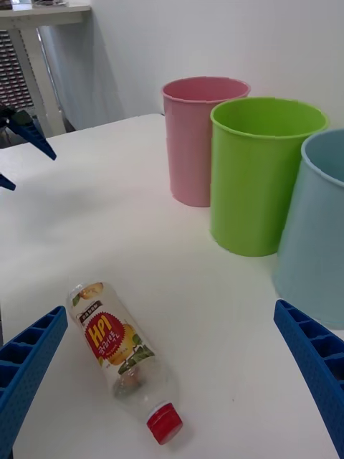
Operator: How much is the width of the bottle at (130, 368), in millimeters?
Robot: Around 58 millimeters, I'd say.
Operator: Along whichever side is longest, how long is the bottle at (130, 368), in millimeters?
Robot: Probably 213 millimeters.
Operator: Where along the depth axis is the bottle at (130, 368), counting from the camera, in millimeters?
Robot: About 299 millimeters from the camera.
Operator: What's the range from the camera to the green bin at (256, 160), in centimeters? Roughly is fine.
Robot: I'd say 39 centimeters.
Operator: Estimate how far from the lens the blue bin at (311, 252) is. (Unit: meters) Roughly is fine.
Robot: Close to 0.34 meters.
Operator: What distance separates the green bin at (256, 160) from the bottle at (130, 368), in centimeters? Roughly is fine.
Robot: Best guess: 31 centimeters.
